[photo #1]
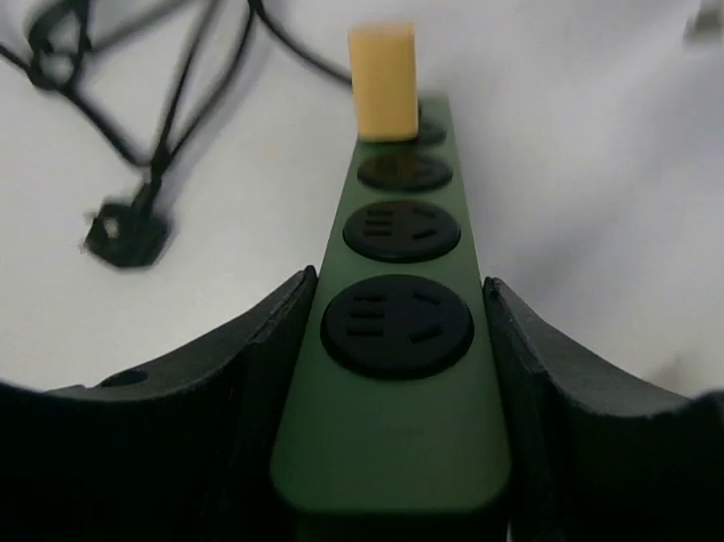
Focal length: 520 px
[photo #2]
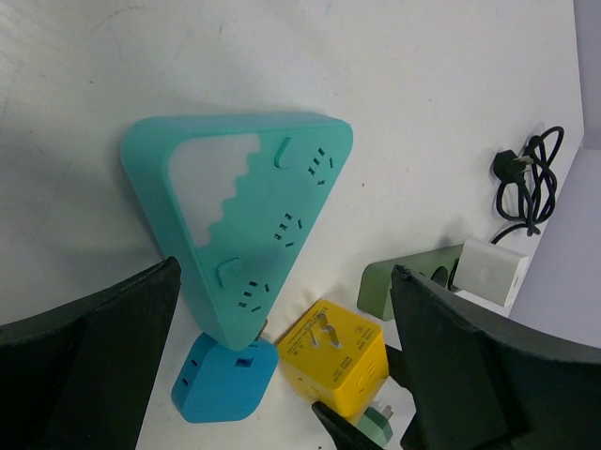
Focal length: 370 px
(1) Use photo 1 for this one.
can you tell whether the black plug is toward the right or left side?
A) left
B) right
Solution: A
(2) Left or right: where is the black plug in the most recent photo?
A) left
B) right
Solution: B
